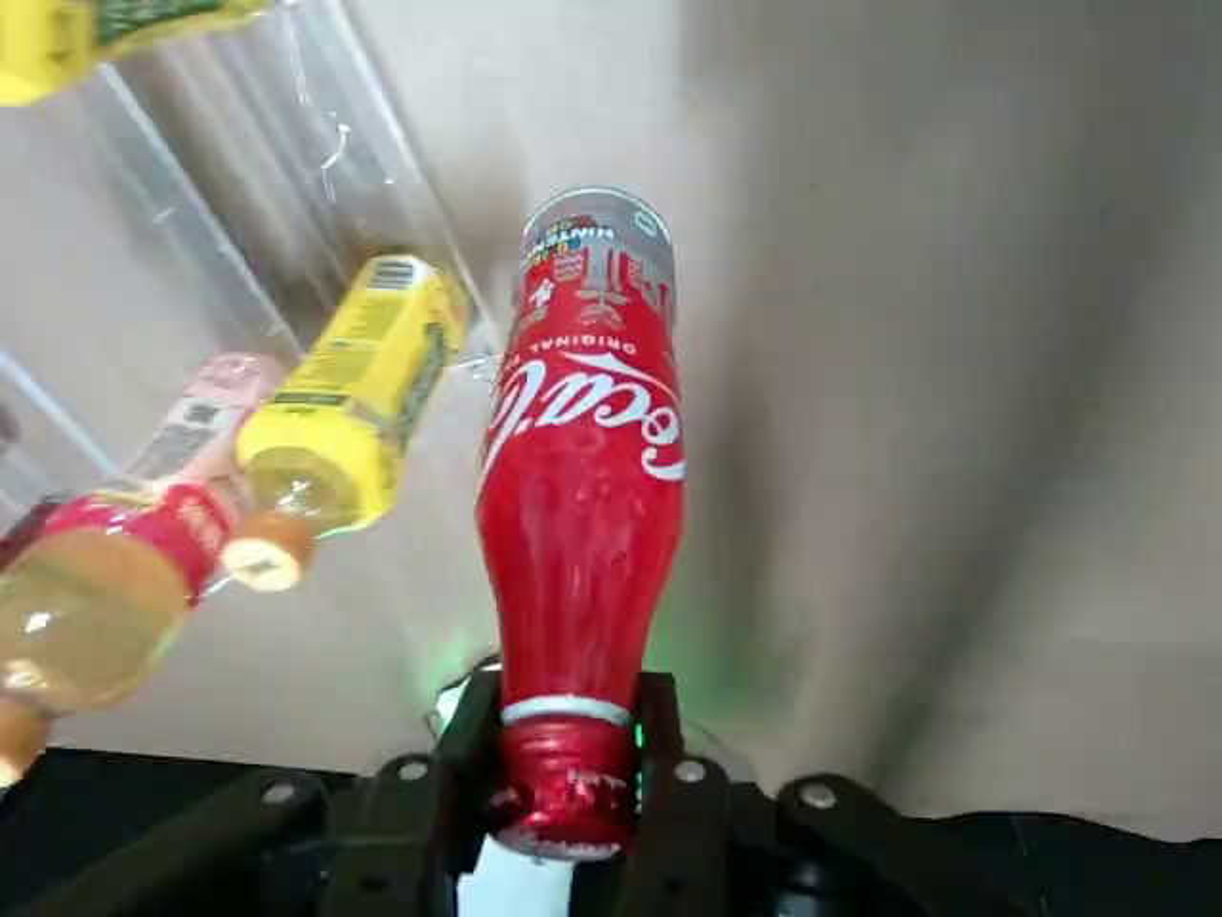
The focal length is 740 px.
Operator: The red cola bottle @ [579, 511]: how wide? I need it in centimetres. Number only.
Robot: 4.5
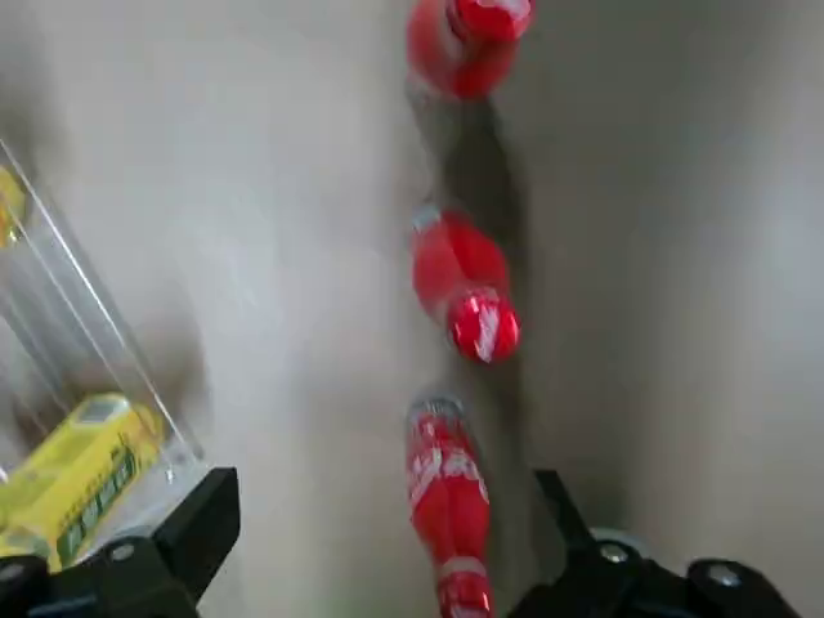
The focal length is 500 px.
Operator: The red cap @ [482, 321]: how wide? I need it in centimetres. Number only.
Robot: 2.7
